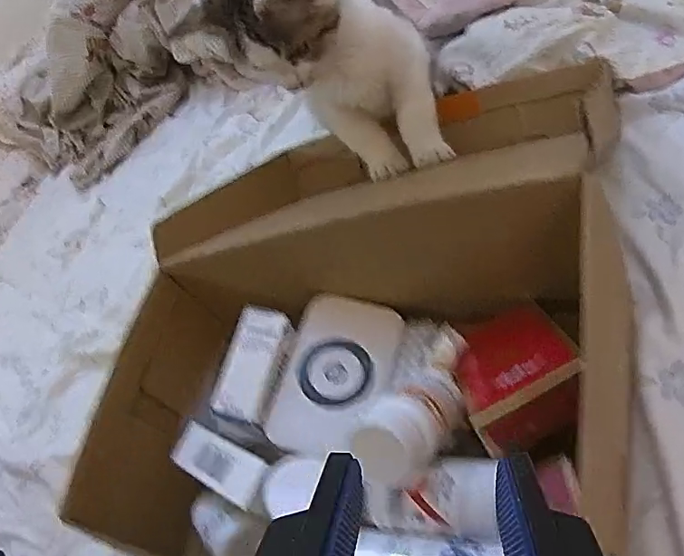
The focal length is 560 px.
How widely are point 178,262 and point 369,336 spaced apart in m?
0.133

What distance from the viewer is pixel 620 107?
319mm

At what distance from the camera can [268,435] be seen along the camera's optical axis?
27.9 centimetres

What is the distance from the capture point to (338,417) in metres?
0.279

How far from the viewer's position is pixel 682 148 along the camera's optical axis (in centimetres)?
27.4

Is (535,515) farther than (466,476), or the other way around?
(466,476)

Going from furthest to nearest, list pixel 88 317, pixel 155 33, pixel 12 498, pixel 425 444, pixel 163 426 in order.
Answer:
pixel 155 33, pixel 88 317, pixel 12 498, pixel 163 426, pixel 425 444

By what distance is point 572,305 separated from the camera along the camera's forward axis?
0.861 feet

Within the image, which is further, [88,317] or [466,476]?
[88,317]

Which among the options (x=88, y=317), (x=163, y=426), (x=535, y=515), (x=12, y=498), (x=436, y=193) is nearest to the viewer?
(x=535, y=515)

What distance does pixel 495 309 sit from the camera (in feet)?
0.935

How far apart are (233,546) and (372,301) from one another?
15.4 centimetres

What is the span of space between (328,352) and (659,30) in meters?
0.314

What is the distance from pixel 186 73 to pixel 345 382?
834 millimetres

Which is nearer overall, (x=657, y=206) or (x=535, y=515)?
(x=535, y=515)

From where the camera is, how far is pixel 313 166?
46.8 centimetres

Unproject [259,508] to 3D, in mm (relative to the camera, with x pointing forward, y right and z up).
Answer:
(256, -43, -112)

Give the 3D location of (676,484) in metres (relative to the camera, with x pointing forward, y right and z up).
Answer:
(0.190, 0.137, -0.085)

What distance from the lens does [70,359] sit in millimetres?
564

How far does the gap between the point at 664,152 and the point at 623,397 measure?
6.51 inches

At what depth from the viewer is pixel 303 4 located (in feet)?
0.840

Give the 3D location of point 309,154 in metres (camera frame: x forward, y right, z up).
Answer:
(0.465, -0.029, 0.104)

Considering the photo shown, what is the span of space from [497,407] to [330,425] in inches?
3.91
